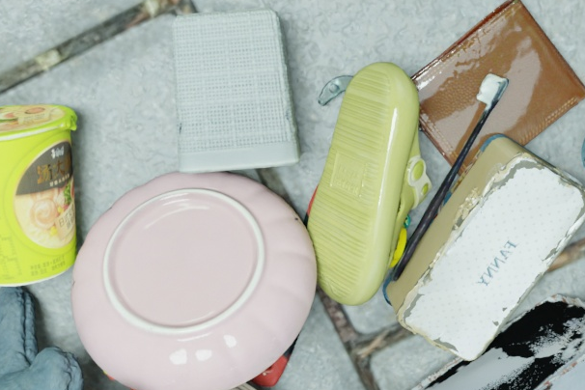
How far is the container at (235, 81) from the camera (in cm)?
67.3
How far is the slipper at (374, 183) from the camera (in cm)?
67.8
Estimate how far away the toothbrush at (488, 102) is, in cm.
69.2
